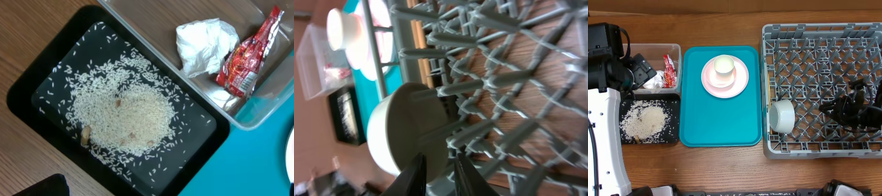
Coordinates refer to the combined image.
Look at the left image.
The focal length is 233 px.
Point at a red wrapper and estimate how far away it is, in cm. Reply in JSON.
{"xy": [251, 51], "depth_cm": 31.7}
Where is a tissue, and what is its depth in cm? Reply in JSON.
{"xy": [201, 43], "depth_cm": 31.2}
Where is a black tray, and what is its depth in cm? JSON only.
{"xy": [29, 83], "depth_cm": 33.0}
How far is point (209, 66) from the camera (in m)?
0.33
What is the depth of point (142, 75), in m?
0.36
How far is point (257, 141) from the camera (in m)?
0.37
